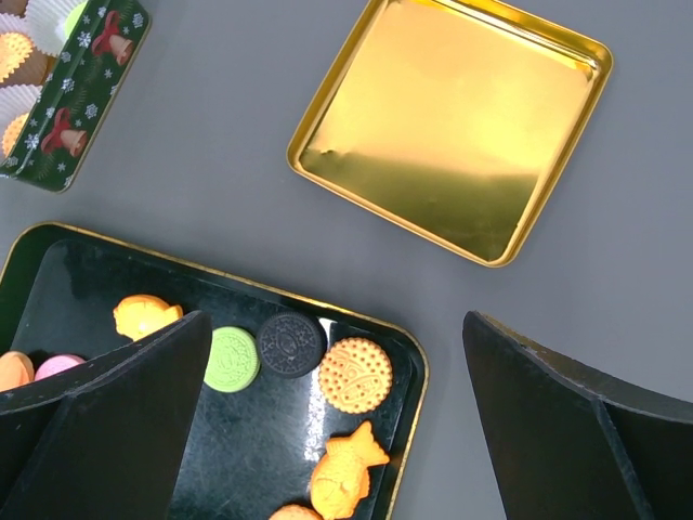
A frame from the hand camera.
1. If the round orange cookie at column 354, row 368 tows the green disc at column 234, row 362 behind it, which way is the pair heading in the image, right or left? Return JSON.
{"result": "right"}
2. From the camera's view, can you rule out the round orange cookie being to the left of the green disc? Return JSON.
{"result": "yes"}
